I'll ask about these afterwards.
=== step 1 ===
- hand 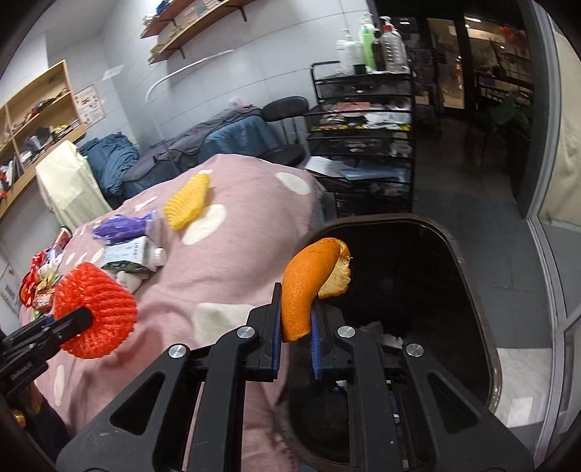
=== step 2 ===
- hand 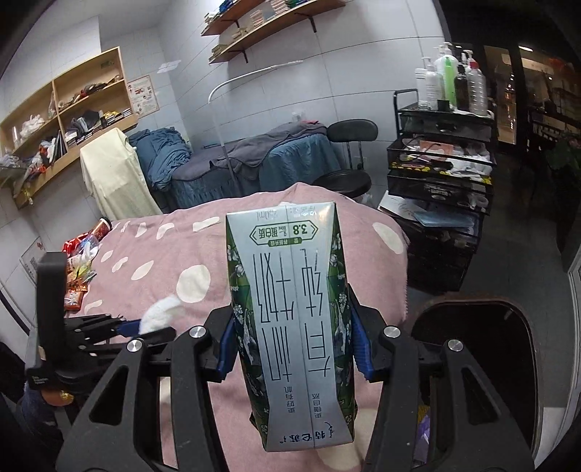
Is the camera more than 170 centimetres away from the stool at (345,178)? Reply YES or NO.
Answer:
NO
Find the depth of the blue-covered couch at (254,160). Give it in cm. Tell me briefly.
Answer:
97.2 centimetres.
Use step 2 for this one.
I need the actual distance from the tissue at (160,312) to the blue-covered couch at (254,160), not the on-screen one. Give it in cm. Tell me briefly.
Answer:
Around 88.3 centimetres, point to point.
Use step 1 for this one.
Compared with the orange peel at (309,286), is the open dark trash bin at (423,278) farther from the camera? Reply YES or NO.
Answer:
YES
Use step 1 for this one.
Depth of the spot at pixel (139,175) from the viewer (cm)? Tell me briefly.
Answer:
Its depth is about 126.3 centimetres.
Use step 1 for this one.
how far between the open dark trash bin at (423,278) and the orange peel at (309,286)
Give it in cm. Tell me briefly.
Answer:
28.7 centimetres
